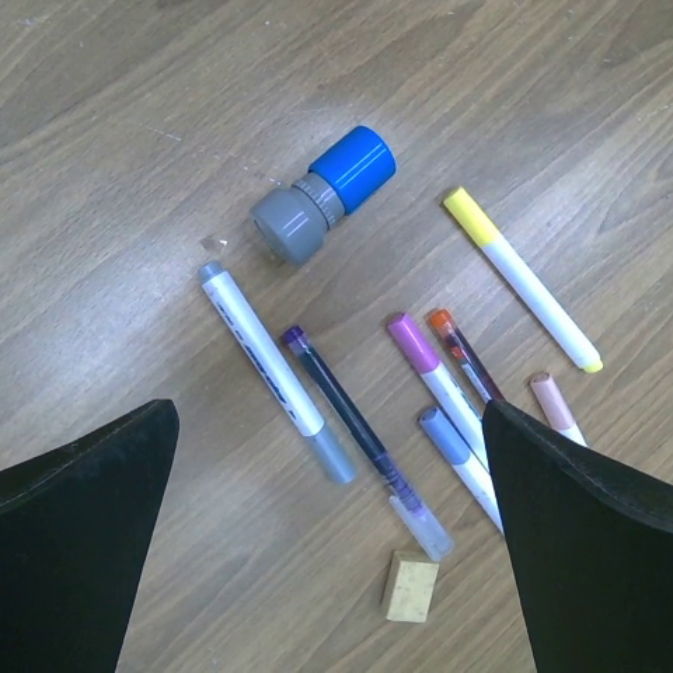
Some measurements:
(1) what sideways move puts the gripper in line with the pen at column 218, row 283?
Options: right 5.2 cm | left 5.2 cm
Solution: left 5.2 cm
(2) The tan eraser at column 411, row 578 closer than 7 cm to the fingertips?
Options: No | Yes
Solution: No
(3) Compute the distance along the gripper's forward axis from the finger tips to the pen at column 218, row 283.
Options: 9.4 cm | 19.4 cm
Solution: 9.4 cm
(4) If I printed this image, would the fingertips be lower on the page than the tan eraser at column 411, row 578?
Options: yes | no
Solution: no
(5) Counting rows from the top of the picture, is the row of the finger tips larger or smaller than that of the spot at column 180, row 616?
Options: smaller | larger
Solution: smaller
